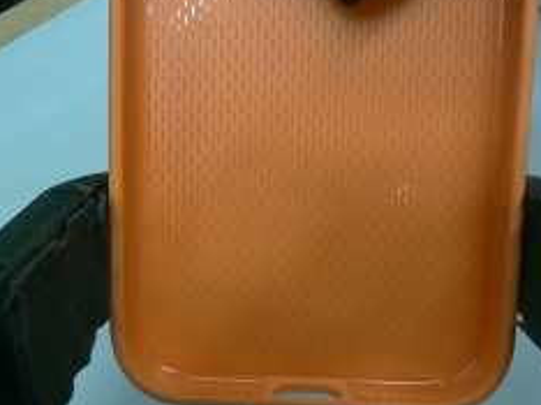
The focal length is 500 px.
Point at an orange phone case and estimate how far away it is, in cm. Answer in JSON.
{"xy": [320, 119], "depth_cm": 9.0}
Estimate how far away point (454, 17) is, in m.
0.09
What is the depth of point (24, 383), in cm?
6.1
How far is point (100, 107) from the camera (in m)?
0.30
